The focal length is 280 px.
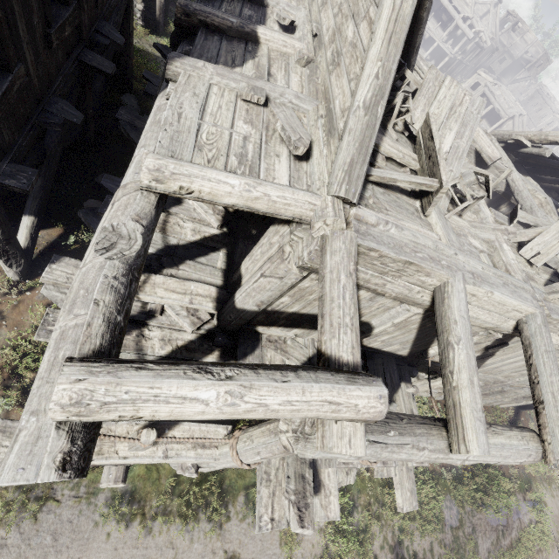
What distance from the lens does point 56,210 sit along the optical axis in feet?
23.6

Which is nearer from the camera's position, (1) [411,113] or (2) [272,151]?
(2) [272,151]

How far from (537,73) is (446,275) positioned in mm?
71963

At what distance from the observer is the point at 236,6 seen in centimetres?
595

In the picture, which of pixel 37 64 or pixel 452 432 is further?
pixel 37 64

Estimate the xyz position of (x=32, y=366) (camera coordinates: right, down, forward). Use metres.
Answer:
(-5.08, 1.79, 5.76)

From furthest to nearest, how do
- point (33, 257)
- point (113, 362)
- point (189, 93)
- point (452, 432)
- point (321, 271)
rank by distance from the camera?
point (33, 257), point (189, 93), point (452, 432), point (321, 271), point (113, 362)

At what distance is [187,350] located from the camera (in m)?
4.99

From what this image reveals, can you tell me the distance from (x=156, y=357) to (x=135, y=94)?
12.5 metres

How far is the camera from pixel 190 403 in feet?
6.52

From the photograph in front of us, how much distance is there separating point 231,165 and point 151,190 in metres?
1.03

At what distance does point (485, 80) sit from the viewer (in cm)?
3450

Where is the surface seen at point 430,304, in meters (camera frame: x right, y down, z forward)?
(2.51, 0.41, 4.66)

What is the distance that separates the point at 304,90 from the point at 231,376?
204 inches

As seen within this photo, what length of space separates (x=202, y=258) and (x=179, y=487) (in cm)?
493

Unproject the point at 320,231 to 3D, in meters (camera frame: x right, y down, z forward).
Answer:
(0.53, -0.62, 3.58)

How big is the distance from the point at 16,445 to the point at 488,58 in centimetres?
6787

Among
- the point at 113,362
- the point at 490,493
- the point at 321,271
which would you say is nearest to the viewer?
the point at 113,362

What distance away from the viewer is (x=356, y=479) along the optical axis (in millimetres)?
8086

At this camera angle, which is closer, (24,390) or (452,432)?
(452,432)

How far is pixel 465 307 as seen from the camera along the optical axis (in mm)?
4113

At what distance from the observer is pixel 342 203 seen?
3604 mm

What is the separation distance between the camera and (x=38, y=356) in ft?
19.2
